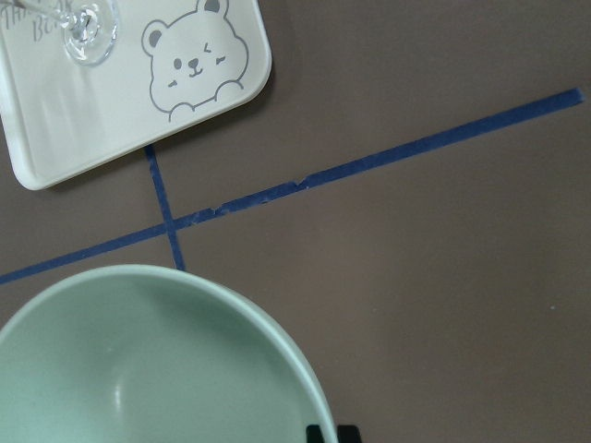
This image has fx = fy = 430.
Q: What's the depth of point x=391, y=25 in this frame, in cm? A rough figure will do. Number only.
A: 30
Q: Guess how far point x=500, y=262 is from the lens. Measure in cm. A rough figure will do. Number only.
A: 28
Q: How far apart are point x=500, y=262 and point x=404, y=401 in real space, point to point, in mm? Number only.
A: 124
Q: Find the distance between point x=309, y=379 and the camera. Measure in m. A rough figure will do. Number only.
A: 0.17
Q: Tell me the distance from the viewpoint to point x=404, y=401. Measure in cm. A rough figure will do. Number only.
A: 31
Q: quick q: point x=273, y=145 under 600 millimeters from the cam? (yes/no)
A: yes
